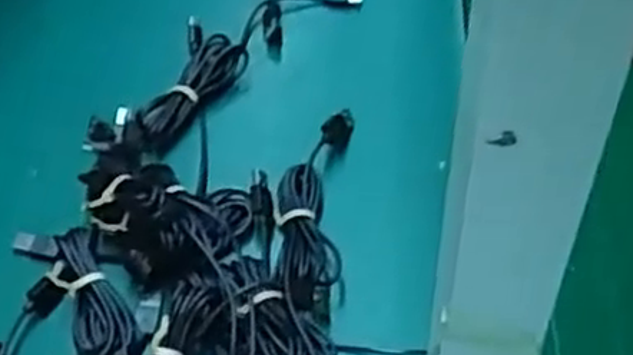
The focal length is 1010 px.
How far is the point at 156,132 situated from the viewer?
0.66 metres

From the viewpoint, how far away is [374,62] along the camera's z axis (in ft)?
2.29

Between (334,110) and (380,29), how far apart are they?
7.9cm

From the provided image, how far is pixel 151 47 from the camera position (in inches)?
43.24

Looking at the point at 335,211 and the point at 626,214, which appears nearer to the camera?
the point at 335,211

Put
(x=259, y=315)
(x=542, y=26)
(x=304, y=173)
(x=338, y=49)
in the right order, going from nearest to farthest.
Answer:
(x=542, y=26) < (x=259, y=315) < (x=304, y=173) < (x=338, y=49)

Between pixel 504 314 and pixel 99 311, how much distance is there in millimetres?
267

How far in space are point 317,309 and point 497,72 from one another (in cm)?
28.5

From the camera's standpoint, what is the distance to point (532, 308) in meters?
0.37

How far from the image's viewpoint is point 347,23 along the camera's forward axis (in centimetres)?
73.0

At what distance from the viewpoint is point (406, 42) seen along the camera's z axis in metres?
0.70

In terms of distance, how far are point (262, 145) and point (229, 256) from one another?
4.11 inches

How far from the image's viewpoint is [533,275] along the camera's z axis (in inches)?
14.35

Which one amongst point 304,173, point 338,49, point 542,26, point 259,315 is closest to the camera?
point 542,26

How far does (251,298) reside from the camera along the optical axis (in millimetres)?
553

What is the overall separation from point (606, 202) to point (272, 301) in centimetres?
31.7

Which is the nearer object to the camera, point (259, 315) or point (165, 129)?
point (259, 315)

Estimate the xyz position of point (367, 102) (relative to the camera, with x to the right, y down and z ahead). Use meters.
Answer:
(0.033, -0.049, 0.670)

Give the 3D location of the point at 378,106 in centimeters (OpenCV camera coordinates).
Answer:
(4.1, -4.6, 66.7)

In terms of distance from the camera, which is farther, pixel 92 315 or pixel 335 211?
pixel 335 211

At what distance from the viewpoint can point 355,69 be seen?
0.70m

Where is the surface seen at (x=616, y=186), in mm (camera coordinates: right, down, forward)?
(221, 7, 757)

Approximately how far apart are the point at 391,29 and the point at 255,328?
264 millimetres
